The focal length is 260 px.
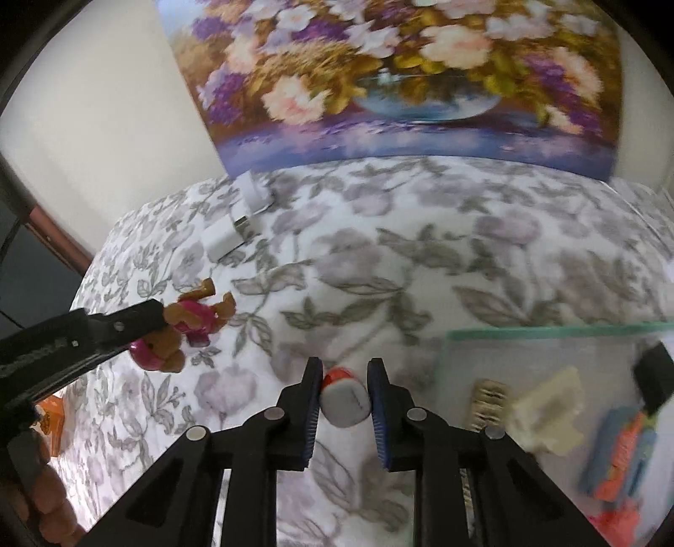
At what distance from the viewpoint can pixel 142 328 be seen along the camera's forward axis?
4.26 inches

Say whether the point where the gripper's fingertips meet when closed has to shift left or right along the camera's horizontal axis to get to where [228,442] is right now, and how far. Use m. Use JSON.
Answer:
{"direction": "left", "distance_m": 0.037}

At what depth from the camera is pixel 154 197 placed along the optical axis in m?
0.46

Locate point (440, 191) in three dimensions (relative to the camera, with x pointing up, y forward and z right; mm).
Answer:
(108, 237, 102)

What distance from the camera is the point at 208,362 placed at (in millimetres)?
210

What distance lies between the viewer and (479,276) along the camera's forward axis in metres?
0.18

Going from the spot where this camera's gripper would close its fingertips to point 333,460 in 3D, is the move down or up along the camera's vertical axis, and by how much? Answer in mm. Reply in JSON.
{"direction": "down", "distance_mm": 73}

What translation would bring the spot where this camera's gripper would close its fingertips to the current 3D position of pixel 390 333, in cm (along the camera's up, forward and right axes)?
(1.0, 5.3, 3.4)

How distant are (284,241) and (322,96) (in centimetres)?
18.6

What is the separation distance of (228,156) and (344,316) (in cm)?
31.8

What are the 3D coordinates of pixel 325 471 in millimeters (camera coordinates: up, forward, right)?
(-118, 146, -11)

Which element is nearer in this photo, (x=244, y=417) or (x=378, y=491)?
(x=378, y=491)

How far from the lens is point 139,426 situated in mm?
191

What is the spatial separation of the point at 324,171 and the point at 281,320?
0.20m

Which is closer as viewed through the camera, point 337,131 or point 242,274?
point 242,274

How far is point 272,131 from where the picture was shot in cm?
28.7

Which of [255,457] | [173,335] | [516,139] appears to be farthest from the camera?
[516,139]

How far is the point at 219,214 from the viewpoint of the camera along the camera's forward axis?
1.052 feet

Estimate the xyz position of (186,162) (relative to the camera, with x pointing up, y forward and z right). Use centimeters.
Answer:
(25.3, 37.5, -29.2)

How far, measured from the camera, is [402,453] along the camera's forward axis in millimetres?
65

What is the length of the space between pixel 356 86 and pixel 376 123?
0.05 meters

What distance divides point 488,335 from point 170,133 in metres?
0.55

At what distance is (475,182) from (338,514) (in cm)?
32.4

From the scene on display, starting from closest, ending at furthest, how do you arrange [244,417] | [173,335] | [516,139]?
[173,335] < [244,417] < [516,139]

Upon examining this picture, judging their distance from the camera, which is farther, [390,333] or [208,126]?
[208,126]

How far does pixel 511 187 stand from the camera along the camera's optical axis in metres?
0.22

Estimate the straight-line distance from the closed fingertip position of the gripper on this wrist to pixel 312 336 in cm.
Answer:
7.2
